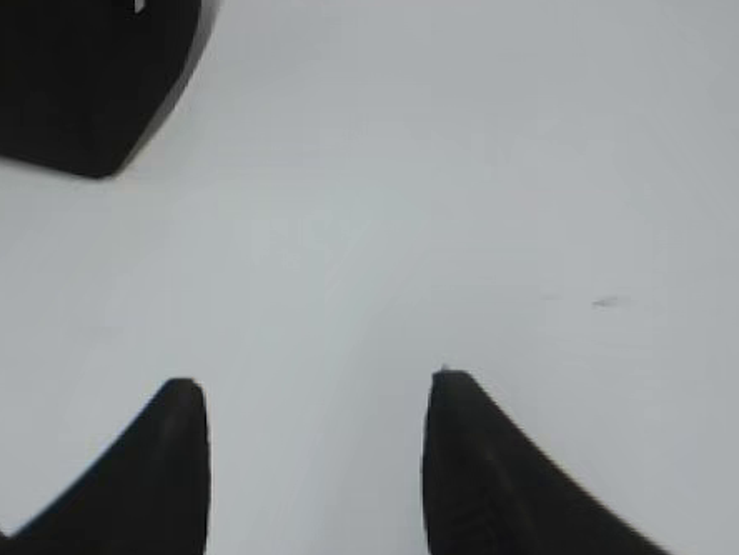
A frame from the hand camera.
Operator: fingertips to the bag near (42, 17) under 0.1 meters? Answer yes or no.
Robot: No
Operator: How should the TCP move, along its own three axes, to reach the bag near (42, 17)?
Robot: Left by 0.108 meters / up by 0.028 meters / forward by 0.250 meters
